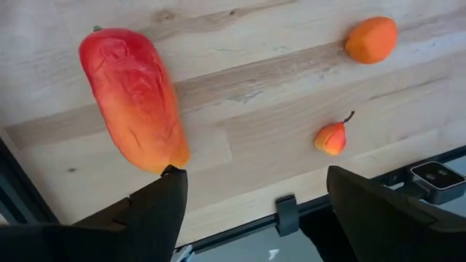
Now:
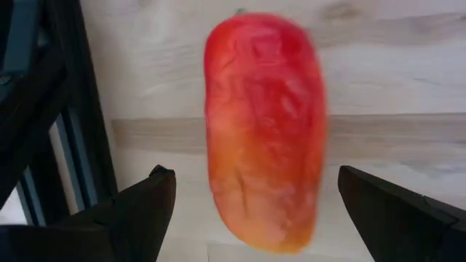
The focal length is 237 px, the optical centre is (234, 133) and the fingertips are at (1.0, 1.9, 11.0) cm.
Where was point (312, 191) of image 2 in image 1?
[175, 125]
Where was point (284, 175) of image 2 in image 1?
[155, 121]
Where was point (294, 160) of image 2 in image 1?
[158, 111]
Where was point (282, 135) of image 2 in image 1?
[146, 99]
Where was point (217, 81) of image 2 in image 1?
[96, 77]
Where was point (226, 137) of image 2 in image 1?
[114, 109]
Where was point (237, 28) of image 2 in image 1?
[98, 41]
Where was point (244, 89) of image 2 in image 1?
[115, 78]
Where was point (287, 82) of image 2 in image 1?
[140, 68]
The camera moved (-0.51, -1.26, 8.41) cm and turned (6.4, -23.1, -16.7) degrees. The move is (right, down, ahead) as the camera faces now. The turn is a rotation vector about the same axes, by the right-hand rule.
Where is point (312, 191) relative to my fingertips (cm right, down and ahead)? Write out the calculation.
In image 1: (175, 125)
Lens distortion: small
Corrected for the turn = (175, 125) rotated by (-6.4, 23.1, 16.7) degrees = (272, 149)
Disparity in y = 149 - 191 = -42 px
Pixels from centre = 149 - 133 = 16 px
Depth = (focal length * move down - pixels from centre * move ahead) / disparity = (237 * (-1.26) - 16 * 8.41) / (-42) = (-298.62 - 134.56) / (-42) = -433.18 / (-42) = 10.3 cm
Right of the camera = (x - centre x) * depth / focal length = (312 - 234) * 10.3 / 237 = 3.4 cm
Down from the camera = (y - centre y) * depth / focal length = (191 - 133) * 10.3 / 237 = 2.5 cm
Offset = (right, down, depth) - fingertips = (3.4, 2.5, 10.3) - (1.0, 1.9, 11.0) = (2.4, 0.6, -0.7) cm
Between the fingers? maybe
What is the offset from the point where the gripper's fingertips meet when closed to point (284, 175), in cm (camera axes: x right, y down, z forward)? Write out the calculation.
In image 1: (155, 121)
Lens distortion: small
Corrected for the turn = (155, 121) rotated by (-6.4, 23.1, 16.7) degrees = (255, 140)
Disparity in y = 140 - 175 = -35 px
Pixels from centre = 140 - 133 = 7 px
Depth = (focal length * move down - pixels from centre * move ahead) / disparity = (237 * (-1.26) - 7 * 8.41) / (-35) = (-298.62 - 58.87) / (-35) = -357.49 / (-35) = 10.2 cm
Right of the camera = (x - centre x) * depth / focal length = (284 - 234) * 10.2 / 237 = 2.2 cm
Down from the camera = (y - centre y) * depth / focal length = (175 - 133) * 10.2 / 237 = 1.8 cm
Offset = (right, down, depth) - fingertips = (2.2, 1.8, 10.2) - (1.0, 1.9, 11.0) = (1.2, -0.1, -0.8) cm
Between the fingers? yes
